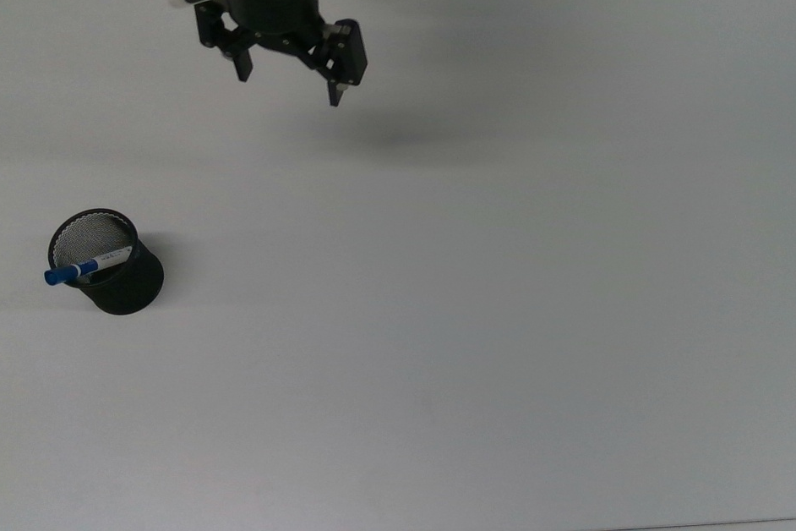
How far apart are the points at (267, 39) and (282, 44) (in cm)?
2.2
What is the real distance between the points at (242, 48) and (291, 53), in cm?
5.0
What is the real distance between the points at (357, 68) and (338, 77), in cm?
2.0
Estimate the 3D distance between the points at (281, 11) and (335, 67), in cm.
10.0
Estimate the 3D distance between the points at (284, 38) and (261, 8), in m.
0.055
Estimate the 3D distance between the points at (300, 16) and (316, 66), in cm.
6.3
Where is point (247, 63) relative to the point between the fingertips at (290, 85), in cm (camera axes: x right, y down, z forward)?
-4.0, -2.0, -1.0
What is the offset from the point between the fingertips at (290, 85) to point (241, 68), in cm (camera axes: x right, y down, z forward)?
-4.2, -1.3, -2.2
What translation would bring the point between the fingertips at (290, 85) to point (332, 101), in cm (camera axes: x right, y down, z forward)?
4.4, 1.7, -1.5
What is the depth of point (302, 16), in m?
0.620
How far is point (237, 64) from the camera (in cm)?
71.5
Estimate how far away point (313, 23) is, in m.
0.642
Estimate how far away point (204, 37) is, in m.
0.689
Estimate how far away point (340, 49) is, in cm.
65.4
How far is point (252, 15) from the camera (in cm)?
60.6
